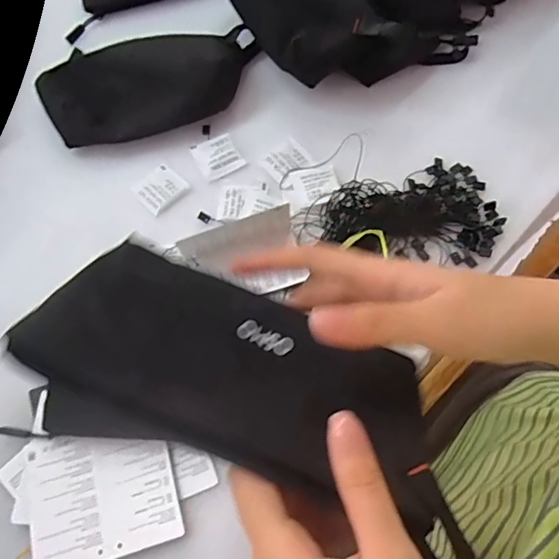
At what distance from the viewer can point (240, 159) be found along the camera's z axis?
460 millimetres

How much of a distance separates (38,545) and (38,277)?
0.204m

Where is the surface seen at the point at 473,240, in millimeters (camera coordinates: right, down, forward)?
(156, -31, 414)

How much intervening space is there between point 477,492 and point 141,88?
427 mm

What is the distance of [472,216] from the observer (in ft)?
1.387

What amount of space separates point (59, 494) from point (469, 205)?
1.246 ft

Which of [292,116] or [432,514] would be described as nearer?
[432,514]

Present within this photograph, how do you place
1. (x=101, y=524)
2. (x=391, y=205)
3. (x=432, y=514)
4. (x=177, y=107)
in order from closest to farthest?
1. (x=432, y=514)
2. (x=101, y=524)
3. (x=391, y=205)
4. (x=177, y=107)

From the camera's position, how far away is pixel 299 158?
1.505 ft

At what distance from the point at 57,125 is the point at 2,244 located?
120 millimetres

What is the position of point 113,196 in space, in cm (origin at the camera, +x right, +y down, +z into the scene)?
(-14.5, -7.2, 45.1)

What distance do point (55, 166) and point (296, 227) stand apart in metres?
0.227

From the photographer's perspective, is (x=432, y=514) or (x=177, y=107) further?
(x=177, y=107)

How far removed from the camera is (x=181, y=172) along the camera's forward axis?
0.459 meters

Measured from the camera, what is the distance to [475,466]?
0.353 metres

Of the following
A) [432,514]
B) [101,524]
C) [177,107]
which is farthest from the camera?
[177,107]

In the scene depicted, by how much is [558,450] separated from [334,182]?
0.258 m

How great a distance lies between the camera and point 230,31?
19.63 inches

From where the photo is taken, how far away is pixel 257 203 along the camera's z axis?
44.1cm

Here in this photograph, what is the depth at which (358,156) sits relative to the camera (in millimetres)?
433

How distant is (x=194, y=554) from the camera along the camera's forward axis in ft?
1.095

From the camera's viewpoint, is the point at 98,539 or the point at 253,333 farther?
the point at 98,539

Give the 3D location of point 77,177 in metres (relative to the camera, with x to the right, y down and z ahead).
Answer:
(-0.181, -0.092, 0.460)
